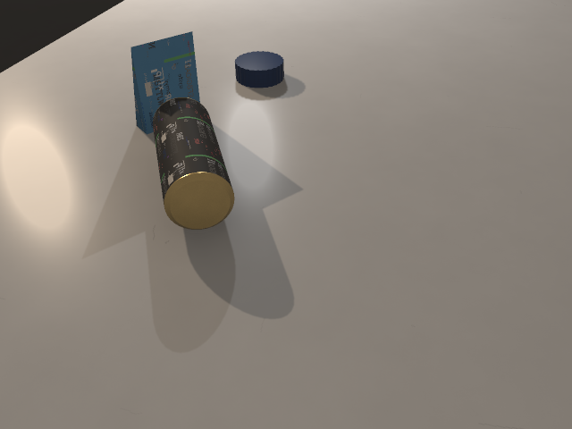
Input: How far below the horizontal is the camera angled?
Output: 38 degrees
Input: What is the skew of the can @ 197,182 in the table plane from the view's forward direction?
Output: 14 degrees
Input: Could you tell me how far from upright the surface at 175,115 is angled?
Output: 77 degrees
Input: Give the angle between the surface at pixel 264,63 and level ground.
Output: 0 degrees
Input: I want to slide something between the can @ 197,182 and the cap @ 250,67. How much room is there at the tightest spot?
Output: 12.9 centimetres
